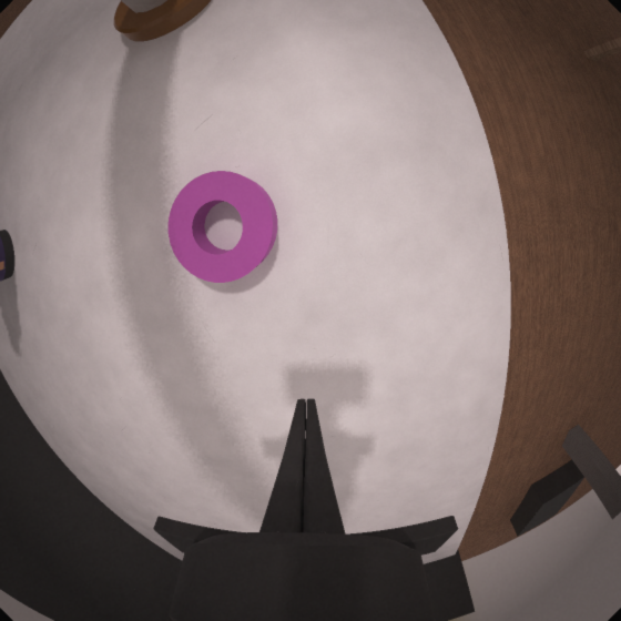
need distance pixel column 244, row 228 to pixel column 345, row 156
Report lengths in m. 0.075
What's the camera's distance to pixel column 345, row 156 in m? 0.143
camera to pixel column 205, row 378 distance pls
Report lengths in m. 0.203
